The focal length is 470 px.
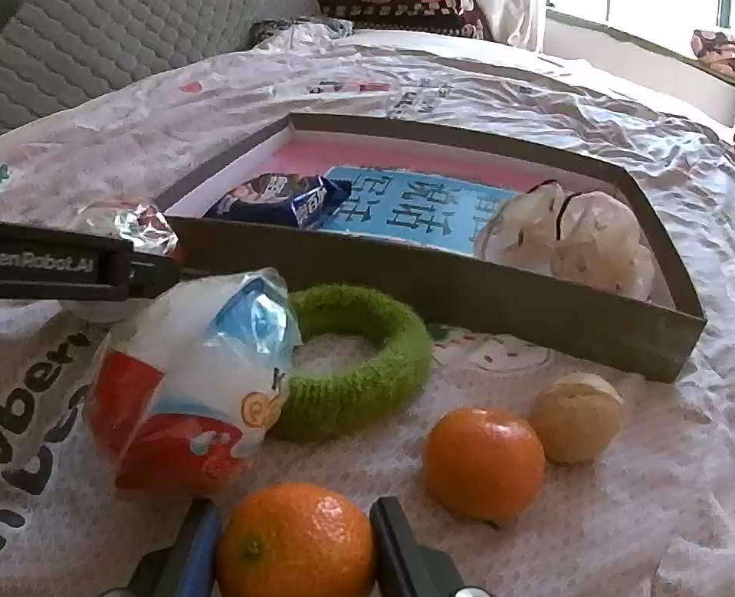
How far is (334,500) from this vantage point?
10.0 centimetres

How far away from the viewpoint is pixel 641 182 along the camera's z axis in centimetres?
43.2

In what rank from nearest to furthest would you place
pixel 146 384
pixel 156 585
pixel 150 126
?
1. pixel 156 585
2. pixel 146 384
3. pixel 150 126

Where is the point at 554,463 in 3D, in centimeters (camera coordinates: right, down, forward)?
(6.7, 5.4, 14.9)

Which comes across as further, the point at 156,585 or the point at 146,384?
the point at 146,384

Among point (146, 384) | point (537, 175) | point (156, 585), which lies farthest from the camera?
point (537, 175)

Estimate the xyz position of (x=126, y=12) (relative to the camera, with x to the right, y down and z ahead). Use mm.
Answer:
(-471, -649, 781)

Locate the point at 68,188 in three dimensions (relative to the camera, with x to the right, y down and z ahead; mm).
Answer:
(-250, -108, 342)

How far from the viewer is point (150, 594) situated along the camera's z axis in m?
0.064

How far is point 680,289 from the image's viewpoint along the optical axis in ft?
0.705

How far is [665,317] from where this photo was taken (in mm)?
183

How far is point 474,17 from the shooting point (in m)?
1.911

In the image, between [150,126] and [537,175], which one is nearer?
[537,175]

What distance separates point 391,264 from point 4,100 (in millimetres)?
764

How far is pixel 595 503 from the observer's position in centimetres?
13.4

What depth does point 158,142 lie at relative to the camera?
420mm

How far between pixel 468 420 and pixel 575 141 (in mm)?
496

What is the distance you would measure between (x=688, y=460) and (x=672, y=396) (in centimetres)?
3.9

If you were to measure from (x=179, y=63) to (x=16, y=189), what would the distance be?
762 mm

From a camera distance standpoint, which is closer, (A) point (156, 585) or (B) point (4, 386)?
(A) point (156, 585)

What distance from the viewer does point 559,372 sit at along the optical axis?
192mm

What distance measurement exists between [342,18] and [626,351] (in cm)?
192.9

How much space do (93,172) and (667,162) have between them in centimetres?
64.3
